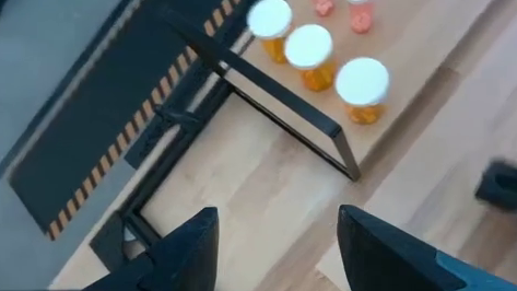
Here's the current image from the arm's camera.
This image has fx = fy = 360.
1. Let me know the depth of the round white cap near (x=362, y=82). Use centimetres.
31.2 cm.
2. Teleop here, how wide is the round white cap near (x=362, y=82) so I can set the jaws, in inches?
1.7 in.
